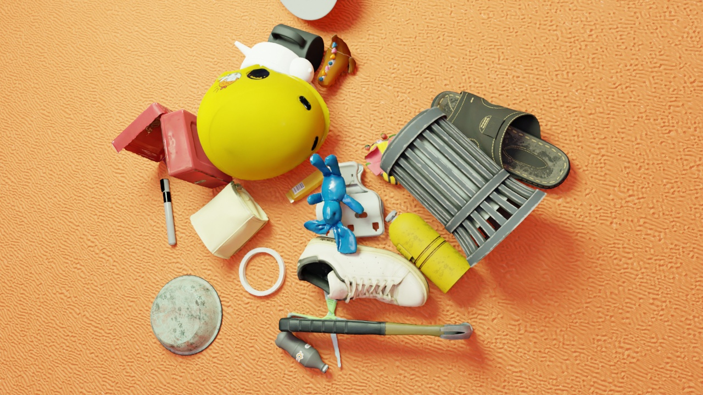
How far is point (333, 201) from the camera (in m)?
0.849
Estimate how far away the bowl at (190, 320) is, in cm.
99.0
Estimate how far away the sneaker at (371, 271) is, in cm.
87.3
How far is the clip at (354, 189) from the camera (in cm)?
93.7
